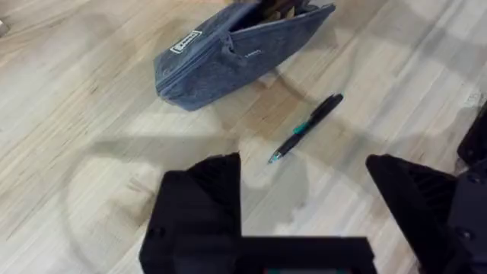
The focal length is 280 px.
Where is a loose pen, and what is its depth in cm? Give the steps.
Pixel: (309, 127)
Edge pixels: (269, 162), (340, 93)
Size in the image = √((340 − 269)² + (162 − 93)²) = 99 px
Real size ≈ 14.4 cm
Distance from the camera = focal length × real size / size in the image = 280 × 14.4 / 99 = 40.7 cm
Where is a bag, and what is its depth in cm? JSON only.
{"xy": [227, 56], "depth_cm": 27.5}
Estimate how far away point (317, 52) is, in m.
0.40
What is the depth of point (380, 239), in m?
0.39
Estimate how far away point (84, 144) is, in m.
0.32
